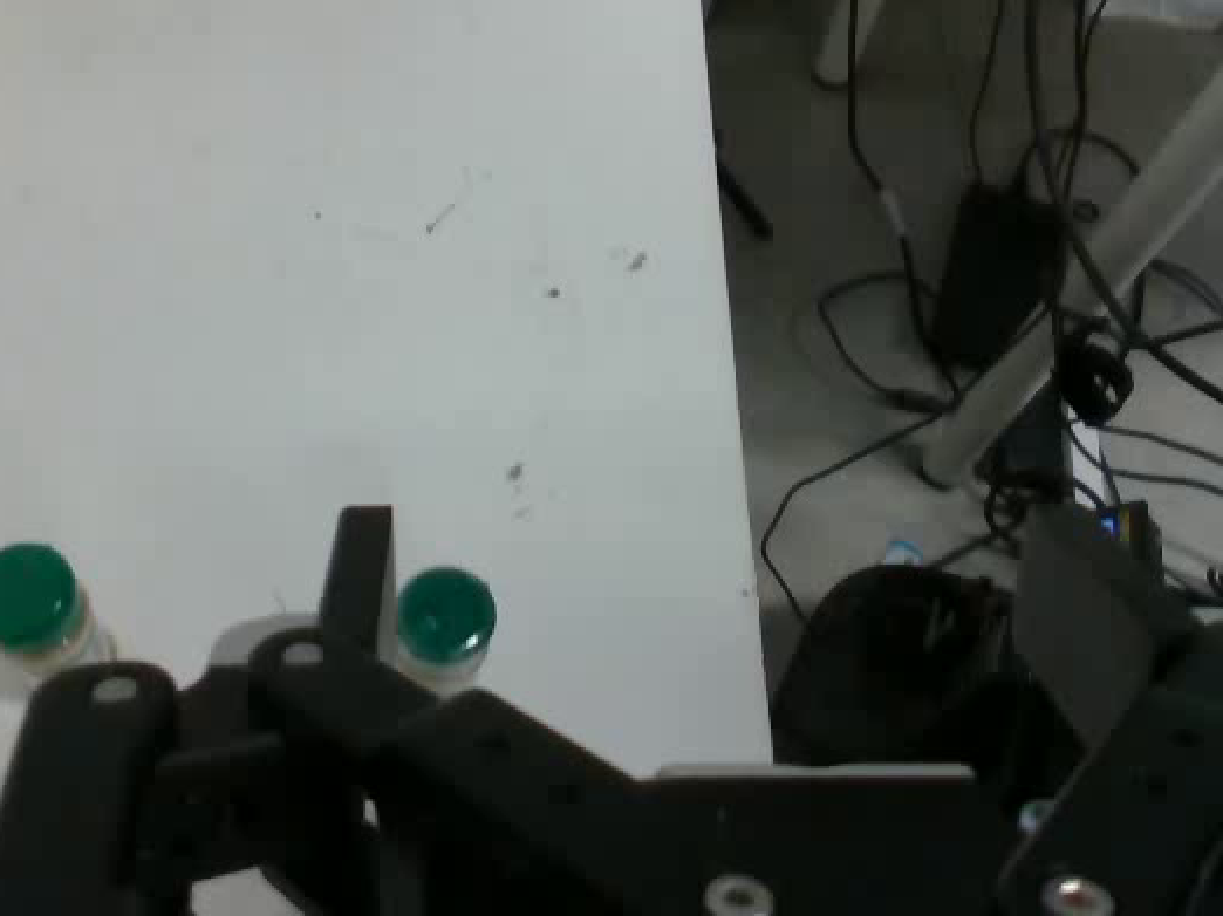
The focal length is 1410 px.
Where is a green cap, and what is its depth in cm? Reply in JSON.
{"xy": [451, 614], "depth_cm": 50.9}
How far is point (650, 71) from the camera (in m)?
0.761
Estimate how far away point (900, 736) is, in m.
1.012
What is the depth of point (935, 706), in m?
1.013
